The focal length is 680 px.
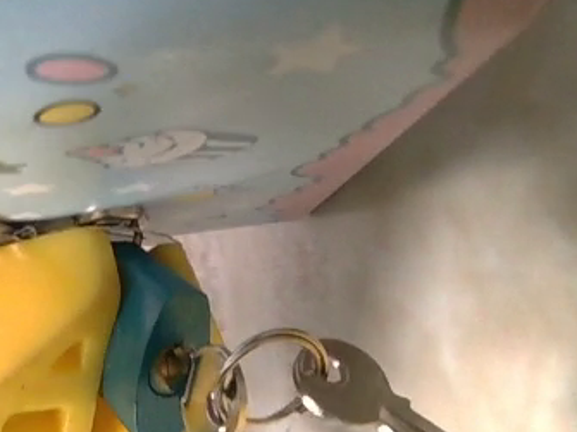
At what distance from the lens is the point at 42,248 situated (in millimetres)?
103

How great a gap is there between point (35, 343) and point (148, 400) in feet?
0.063

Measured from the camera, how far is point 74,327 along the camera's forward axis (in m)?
0.098

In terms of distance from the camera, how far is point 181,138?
0.261 ft

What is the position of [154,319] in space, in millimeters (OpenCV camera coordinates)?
(-20, 15, 98)

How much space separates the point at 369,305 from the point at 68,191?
0.094 m

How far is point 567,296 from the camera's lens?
105 millimetres

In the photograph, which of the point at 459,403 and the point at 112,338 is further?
the point at 459,403

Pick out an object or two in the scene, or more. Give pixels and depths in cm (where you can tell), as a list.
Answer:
- small silver key [212,398]: 10.1 cm
- teal-blue padlock [148,336]: 9.8 cm
- ring [272,374]

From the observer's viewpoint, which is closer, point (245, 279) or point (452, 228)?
point (452, 228)

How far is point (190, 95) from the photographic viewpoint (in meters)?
0.067

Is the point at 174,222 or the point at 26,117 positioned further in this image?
the point at 174,222

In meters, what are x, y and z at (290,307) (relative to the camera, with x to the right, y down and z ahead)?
(0.000, 0.030, 0.222)

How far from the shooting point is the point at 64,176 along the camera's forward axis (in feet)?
0.275

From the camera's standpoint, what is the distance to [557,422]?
0.109m

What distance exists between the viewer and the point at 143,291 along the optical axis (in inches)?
3.94

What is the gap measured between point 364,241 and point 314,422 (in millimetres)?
74
